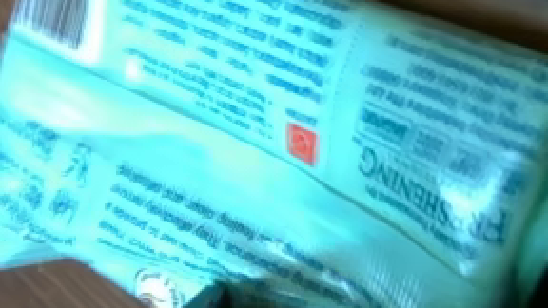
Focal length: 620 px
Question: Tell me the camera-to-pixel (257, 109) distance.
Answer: 9.0 centimetres.

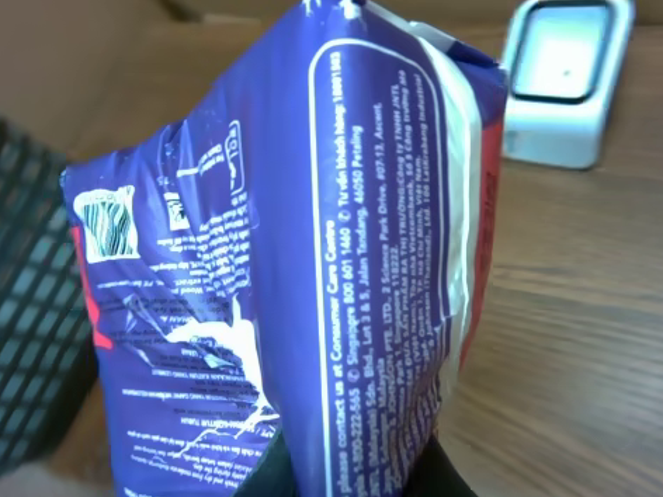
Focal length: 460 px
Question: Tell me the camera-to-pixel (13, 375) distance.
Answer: 49.5 centimetres.

